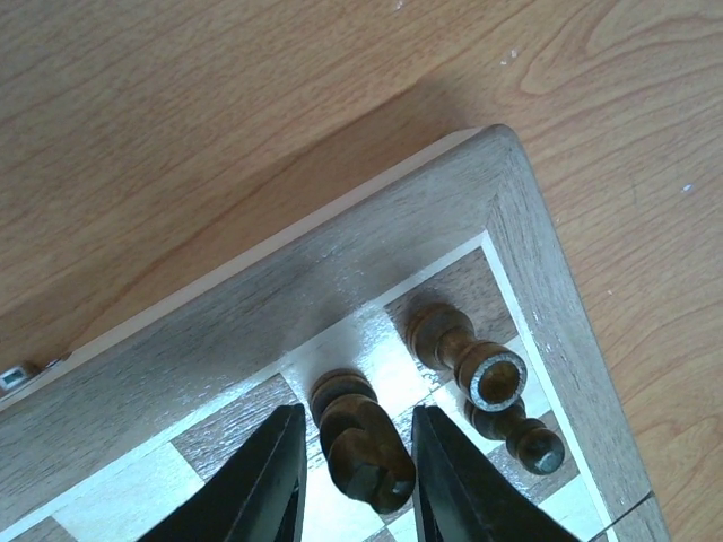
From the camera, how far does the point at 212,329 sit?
0.102 m

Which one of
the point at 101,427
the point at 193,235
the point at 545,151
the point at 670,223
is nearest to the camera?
the point at 101,427

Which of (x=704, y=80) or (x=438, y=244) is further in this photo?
(x=704, y=80)

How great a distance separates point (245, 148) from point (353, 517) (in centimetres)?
10.6

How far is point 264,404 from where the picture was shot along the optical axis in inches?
4.30

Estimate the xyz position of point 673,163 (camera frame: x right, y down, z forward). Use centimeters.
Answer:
(11.5, -4.0, 15.9)

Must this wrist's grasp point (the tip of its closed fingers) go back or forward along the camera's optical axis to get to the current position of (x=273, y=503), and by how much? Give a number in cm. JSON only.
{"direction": "back", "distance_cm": 2.7}

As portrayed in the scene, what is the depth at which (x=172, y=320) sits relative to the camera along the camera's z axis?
0.326ft

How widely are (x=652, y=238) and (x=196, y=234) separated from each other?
0.527ft

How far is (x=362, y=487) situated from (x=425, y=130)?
9.8 centimetres

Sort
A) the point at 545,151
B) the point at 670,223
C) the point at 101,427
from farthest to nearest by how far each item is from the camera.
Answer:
the point at 670,223 > the point at 545,151 > the point at 101,427

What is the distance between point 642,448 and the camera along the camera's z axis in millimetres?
188

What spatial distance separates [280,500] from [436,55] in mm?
120

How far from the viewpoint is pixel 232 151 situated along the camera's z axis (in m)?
0.118

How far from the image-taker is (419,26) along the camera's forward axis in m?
0.124

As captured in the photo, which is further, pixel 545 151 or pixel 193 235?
pixel 545 151

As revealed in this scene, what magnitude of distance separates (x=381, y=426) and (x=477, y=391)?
0.069 feet

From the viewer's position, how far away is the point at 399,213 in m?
0.108

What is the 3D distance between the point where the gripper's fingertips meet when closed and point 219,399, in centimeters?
3.6

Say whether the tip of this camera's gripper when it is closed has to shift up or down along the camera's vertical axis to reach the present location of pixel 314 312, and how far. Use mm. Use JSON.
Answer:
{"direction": "up", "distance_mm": 25}

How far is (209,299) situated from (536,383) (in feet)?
0.314

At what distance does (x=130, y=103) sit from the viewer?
109 mm

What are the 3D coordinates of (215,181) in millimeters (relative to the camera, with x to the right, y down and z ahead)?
(-38, -25, 118)

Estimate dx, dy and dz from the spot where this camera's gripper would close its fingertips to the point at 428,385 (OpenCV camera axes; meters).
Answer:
(0.019, -0.004, 0.026)

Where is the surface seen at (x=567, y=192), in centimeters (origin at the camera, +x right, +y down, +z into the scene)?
(7.2, -2.7, 14.9)

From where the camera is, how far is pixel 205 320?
10.1 cm

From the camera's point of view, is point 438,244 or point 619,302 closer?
point 438,244
